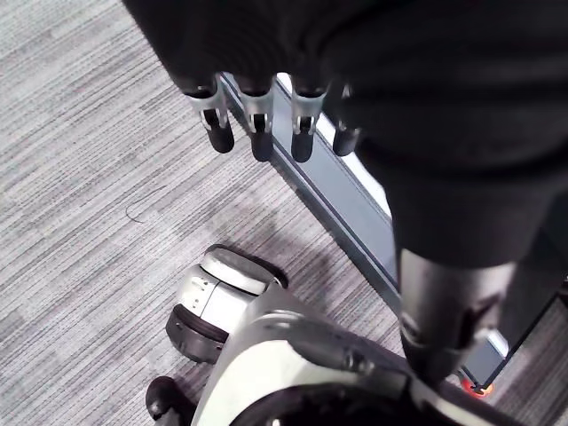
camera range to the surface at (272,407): 123 millimetres
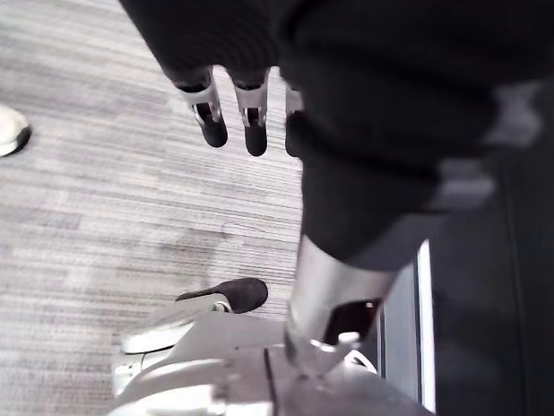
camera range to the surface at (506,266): 576 millimetres
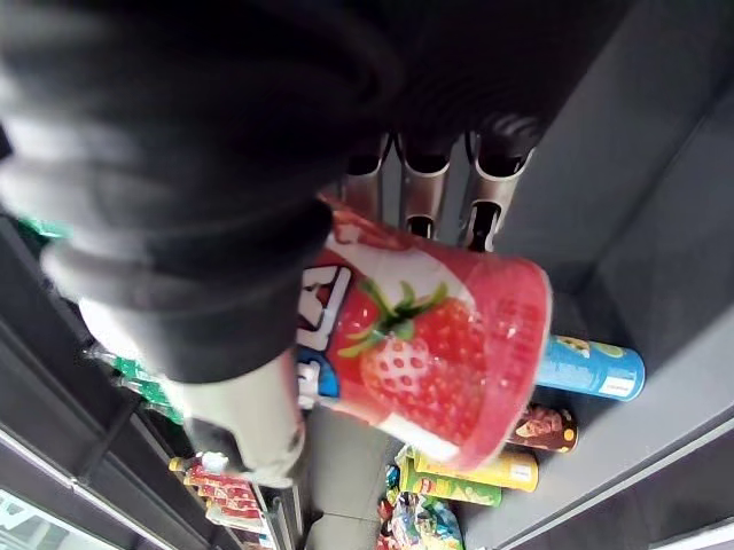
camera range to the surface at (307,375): 97 millimetres
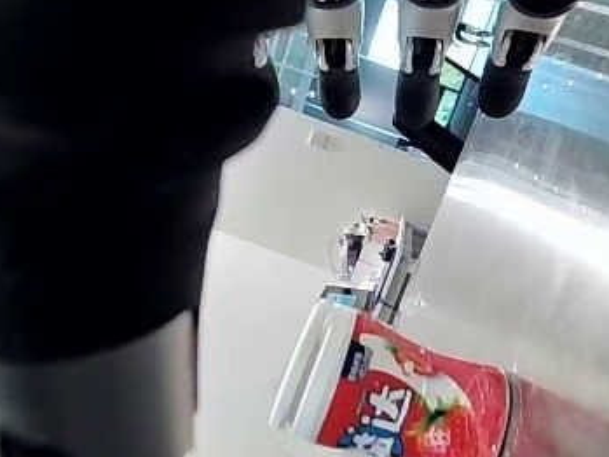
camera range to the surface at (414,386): 225 millimetres
